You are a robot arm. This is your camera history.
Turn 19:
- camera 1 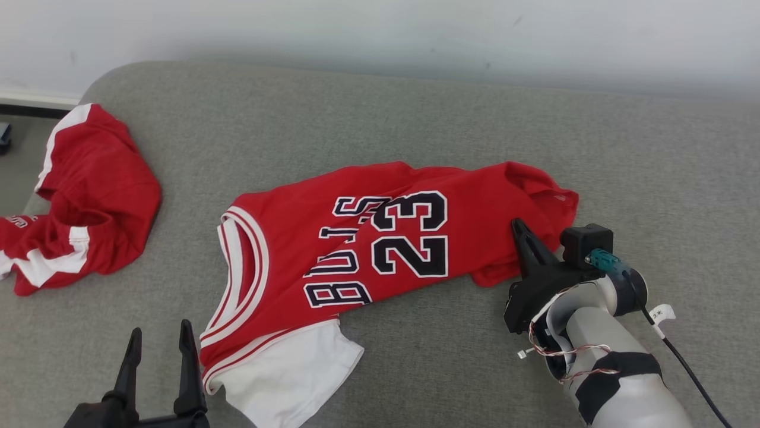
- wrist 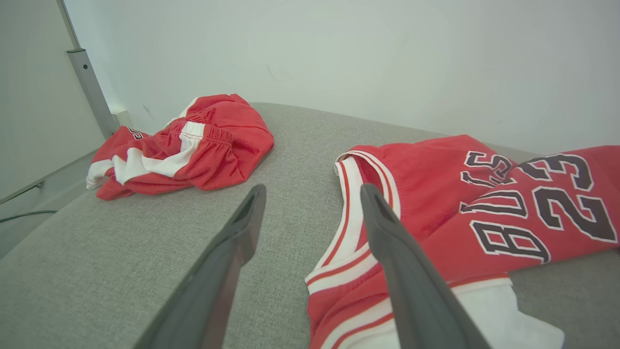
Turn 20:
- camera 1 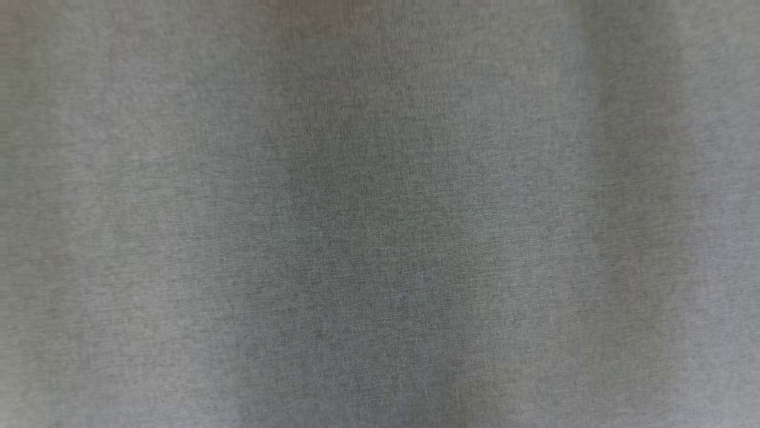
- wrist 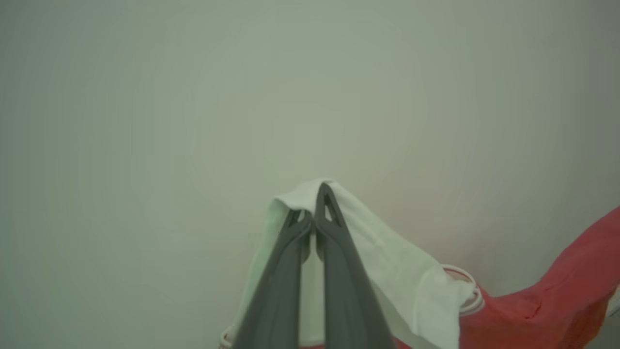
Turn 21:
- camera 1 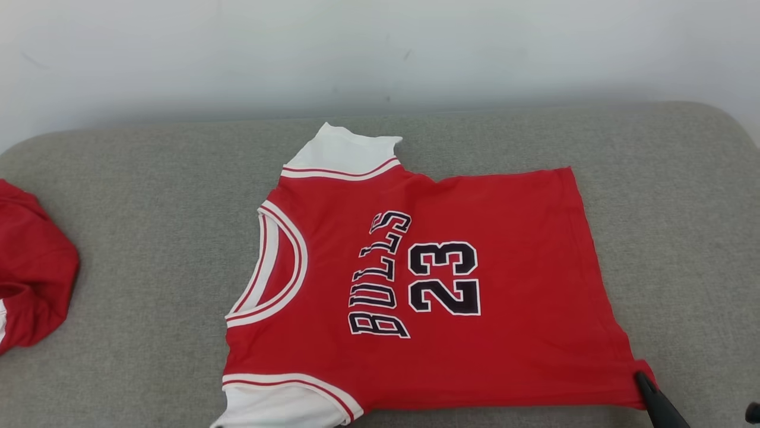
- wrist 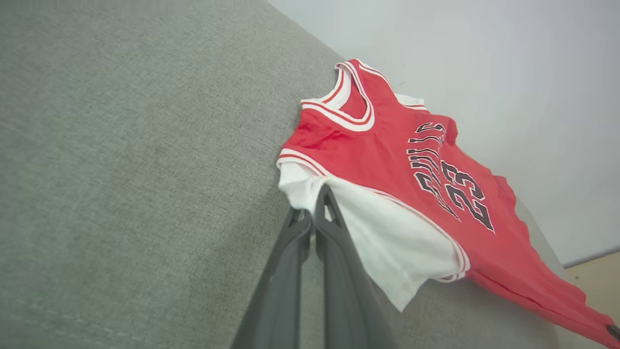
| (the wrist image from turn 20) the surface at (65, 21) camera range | 18.3cm. |
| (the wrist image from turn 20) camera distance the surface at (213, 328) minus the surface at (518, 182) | -17.3cm. |
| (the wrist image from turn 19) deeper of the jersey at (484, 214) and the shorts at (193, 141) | The shorts. |
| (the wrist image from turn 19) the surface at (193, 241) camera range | 20.5cm. |
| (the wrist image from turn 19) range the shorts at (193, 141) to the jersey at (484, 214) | 26.6cm. |
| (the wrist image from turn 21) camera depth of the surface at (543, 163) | 72.4cm. |
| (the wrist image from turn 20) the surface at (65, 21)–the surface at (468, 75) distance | 50.8cm. |
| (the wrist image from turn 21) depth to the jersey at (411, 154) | 28.2cm. |
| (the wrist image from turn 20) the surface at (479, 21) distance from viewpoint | 35.1cm. |
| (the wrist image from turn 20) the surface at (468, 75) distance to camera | 37.7cm. |
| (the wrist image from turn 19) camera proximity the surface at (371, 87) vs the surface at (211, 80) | The surface at (371, 87). |
